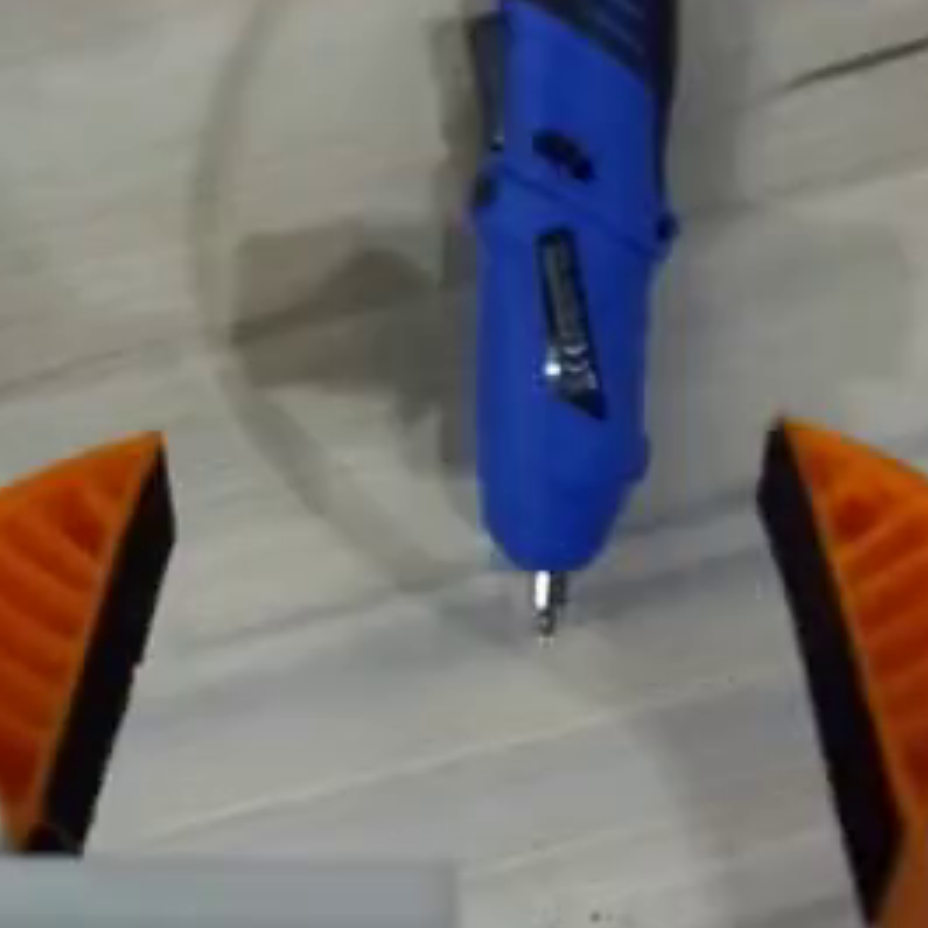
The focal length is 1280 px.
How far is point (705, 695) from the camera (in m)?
0.41
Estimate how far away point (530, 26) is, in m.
0.33
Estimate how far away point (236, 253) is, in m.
0.37
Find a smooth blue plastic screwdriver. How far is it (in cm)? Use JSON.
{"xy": [565, 204], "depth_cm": 32.8}
